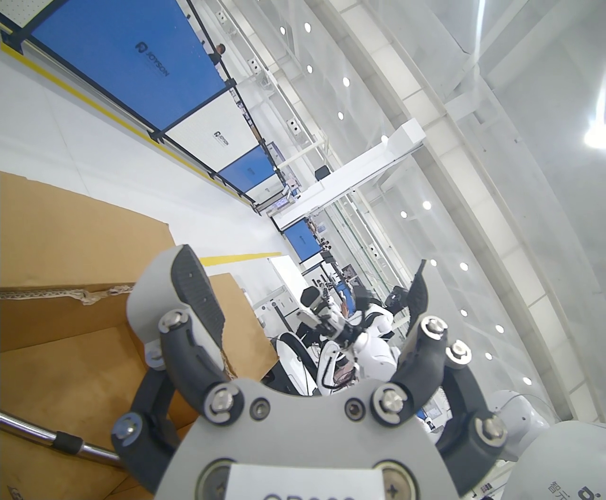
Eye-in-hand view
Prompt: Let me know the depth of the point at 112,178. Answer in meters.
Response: I'd estimate 1.569 m.

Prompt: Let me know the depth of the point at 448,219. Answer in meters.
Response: I'd estimate 8.205 m.

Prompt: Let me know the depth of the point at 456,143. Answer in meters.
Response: I'd estimate 6.994 m.

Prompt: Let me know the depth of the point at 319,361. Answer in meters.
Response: I'd estimate 1.946 m.

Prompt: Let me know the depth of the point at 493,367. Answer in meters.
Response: I'd estimate 8.186 m.

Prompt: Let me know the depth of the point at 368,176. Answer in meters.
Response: I'd estimate 7.404 m.

